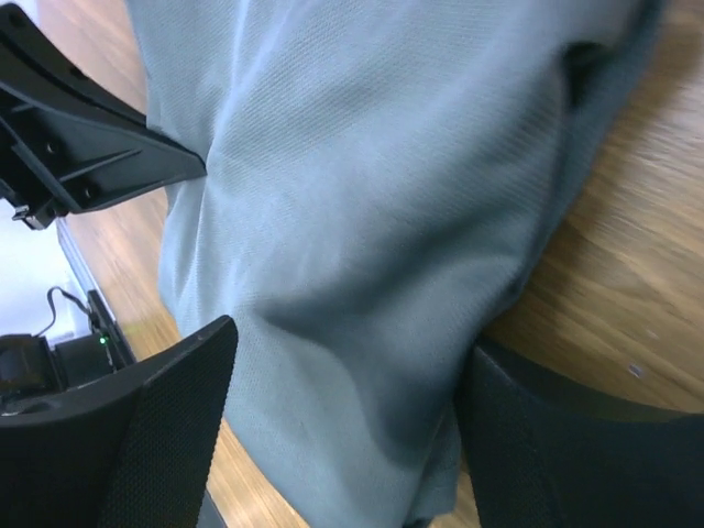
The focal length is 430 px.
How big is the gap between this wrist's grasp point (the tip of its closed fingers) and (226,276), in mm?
67

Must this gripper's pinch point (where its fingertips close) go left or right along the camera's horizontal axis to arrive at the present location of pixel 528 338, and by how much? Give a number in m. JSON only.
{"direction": "right", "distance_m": 0.058}

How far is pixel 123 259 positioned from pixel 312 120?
38.9 centimetres

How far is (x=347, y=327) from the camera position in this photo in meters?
0.139

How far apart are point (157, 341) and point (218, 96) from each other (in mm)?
309

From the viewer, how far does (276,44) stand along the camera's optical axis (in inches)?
5.89

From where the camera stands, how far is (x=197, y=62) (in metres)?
0.196

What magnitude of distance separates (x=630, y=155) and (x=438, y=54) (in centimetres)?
5.1

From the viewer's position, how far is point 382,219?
4.52 inches

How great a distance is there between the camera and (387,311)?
0.127 meters

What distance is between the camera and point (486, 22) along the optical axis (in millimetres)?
93

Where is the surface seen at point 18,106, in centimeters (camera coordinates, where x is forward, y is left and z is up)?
(21.1, 16.7, 7.9)

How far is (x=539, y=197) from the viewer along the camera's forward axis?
0.314 ft

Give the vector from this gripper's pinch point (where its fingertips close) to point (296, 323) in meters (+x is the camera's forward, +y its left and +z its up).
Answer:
(0.004, 0.015, -0.001)

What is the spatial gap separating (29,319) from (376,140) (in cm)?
92.2

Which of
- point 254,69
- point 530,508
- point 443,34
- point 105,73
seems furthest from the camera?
point 105,73

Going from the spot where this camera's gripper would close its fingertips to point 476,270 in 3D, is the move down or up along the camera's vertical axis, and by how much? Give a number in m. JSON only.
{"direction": "up", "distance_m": 0.019}

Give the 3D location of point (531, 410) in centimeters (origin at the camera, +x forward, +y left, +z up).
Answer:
(7.6, -3.1, -2.6)

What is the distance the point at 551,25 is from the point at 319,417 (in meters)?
0.133

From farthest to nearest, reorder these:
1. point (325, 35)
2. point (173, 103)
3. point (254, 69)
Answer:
1. point (173, 103)
2. point (254, 69)
3. point (325, 35)

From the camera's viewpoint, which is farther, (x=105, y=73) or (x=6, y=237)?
(x=6, y=237)

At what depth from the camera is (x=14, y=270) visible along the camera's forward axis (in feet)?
2.381

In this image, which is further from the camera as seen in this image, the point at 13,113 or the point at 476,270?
the point at 13,113

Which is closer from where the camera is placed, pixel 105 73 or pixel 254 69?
pixel 254 69

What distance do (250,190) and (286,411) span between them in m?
0.089

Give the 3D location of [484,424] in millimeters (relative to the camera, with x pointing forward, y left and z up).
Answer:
(105, -31, -38)

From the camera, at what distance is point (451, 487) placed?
146 mm
